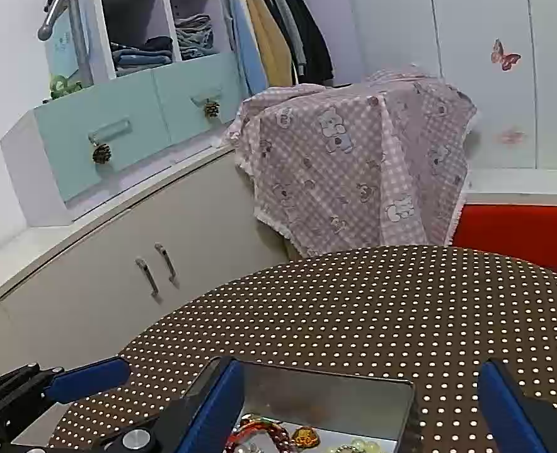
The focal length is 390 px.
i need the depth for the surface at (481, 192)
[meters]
1.279m
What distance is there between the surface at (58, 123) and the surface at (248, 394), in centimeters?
82.4cm
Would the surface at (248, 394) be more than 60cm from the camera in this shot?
No
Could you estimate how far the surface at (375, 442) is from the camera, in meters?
0.221m
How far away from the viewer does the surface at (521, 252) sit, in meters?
1.208m
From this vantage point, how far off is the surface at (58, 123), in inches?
31.5in
